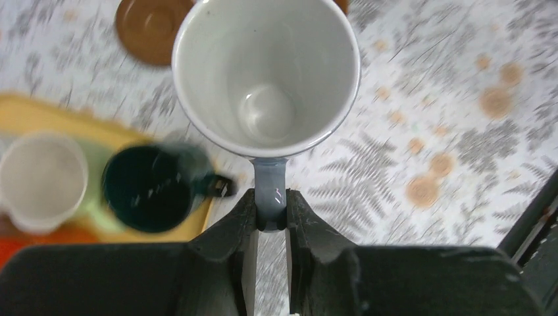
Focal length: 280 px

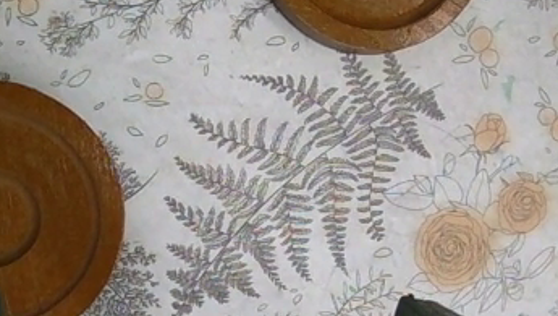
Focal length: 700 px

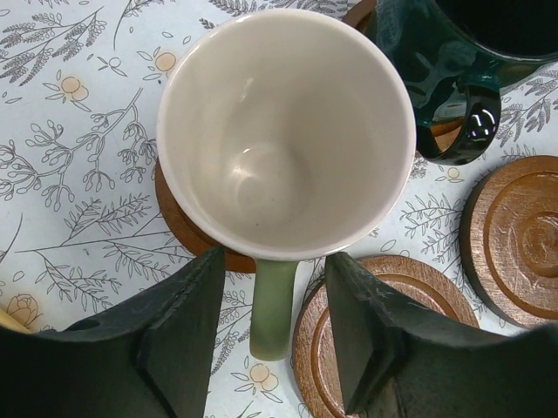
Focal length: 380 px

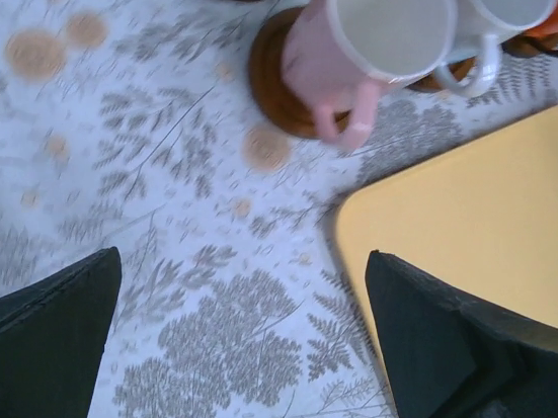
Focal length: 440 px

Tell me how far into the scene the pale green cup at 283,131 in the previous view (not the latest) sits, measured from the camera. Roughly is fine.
17 centimeters.
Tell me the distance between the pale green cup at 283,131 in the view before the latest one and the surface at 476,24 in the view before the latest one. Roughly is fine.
15 centimeters.
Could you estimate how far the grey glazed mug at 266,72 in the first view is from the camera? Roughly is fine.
15 centimeters.
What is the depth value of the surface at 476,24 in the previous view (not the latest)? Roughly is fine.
22 centimeters.
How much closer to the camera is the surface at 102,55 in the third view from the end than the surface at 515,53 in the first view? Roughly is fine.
6 centimeters.
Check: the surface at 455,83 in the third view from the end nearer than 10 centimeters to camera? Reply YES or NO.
NO.
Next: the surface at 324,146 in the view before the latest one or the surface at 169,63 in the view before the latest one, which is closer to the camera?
The surface at 324,146 in the view before the latest one.
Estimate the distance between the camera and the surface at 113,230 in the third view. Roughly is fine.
21 centimeters.
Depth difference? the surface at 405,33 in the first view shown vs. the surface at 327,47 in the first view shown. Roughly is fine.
24 centimeters.
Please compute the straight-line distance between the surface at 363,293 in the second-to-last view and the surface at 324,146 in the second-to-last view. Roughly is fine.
8 centimeters.
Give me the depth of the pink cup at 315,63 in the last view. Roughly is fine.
28 centimeters.
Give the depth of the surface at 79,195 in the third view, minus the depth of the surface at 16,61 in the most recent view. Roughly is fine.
-8 centimeters.
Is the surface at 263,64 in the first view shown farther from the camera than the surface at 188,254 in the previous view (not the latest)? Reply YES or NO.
NO.
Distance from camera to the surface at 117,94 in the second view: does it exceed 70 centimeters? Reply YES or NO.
NO.
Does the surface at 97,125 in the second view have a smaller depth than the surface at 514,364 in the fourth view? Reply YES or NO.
NO.
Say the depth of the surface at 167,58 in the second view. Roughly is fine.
30 centimeters.
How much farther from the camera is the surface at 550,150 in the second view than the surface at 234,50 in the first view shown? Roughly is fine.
23 centimeters.
